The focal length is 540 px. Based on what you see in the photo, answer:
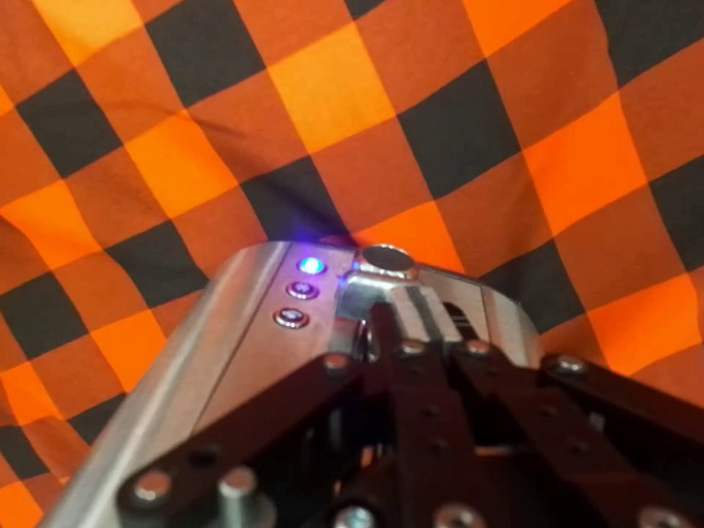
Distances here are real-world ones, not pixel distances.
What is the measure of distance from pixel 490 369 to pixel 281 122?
16.8cm

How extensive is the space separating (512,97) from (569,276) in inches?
3.36

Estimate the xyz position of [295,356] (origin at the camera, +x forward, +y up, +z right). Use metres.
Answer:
(0.182, -0.032, -0.020)

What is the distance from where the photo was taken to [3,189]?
0.275m

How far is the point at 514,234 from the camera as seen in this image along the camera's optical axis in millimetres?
258

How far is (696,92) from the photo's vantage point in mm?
221

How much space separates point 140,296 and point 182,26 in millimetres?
143

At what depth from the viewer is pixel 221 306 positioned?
0.693ft

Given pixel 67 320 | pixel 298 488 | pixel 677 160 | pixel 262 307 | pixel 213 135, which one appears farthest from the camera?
pixel 67 320

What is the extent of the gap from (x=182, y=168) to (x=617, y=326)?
219 mm

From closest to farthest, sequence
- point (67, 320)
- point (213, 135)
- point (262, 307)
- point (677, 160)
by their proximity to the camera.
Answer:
point (262, 307) < point (677, 160) < point (213, 135) < point (67, 320)

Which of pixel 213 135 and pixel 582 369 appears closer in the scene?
pixel 582 369

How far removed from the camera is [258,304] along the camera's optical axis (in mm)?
208

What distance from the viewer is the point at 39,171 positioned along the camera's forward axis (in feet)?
0.890

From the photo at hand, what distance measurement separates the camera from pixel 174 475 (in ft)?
0.283

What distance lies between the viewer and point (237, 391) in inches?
6.48

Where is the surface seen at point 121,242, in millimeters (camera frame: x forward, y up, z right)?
(282, 12, -125)

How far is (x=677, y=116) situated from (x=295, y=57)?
159mm

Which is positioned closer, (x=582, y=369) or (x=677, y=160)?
(x=582, y=369)

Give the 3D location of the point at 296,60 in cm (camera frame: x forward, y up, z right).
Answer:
(24.0, 9.1, -2.5)

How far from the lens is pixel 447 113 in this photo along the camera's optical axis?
243mm

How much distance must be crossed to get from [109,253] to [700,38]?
0.933 feet

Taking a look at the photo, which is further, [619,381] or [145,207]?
[145,207]
